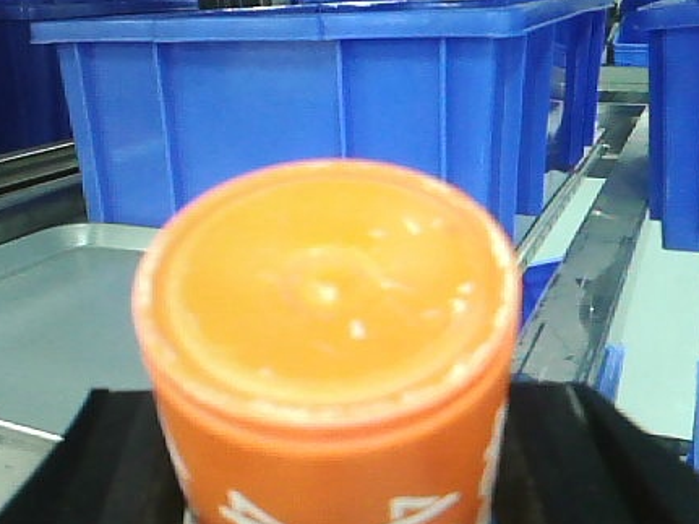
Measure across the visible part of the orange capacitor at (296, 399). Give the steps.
Actual size: about 3.9 cm
Edge pixels: (154, 399), (506, 399)
Apparent size = 506 - 154 = 352 px
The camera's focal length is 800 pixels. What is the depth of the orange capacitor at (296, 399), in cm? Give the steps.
Distance = focal length * actual size / apparent size = 800 * 3.9 / 352 = 8.9 cm
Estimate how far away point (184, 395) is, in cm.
8.2
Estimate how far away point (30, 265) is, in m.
0.572
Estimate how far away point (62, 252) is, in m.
0.597
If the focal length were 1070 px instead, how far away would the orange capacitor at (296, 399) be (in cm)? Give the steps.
Distance = focal length * actual size / apparent size = 1070 * 3.9 / 352 = 11.9 cm
